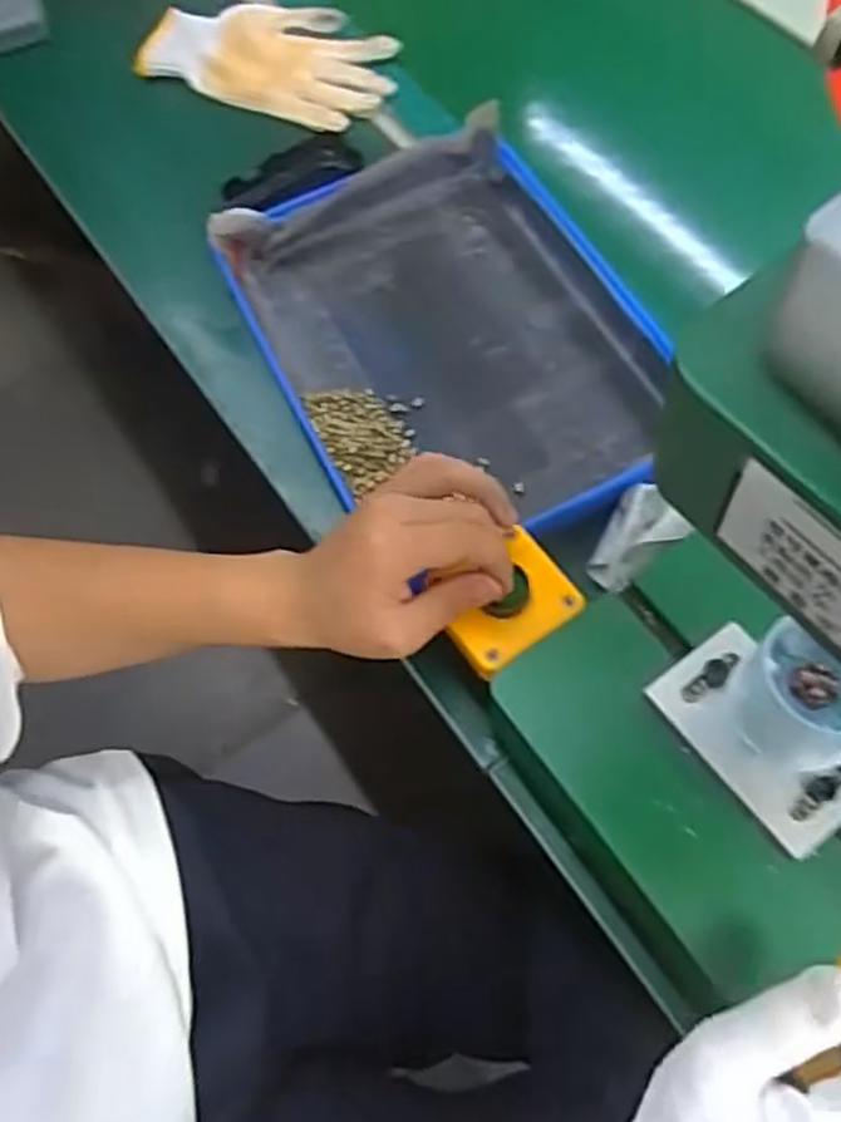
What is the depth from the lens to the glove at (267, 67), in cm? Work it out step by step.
Opposite edges: (154, 25), (395, 92)
Real size parallel to the image plane ≈ 21.5 cm
Size in pixels = √((395 − 154)² + (92 − 25)²) = 250 px
Focal length ≈ 870 px
Distance from the camera = focal length × real size ÷ size in pixels = 870 × 21.5 ÷ 250 = 74.8 cm
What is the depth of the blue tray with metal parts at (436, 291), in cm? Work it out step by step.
Opposite edges: (369, 165), (556, 526)
Real size parallel to the image plane ≈ 27.5 cm
Size in pixels = √((556 − 369)² + (526 − 165)²) = 407 px
Distance from the camera = focal length × real size ÷ size in pixels = 870 × 27.5 ÷ 407 = 58.8 cm
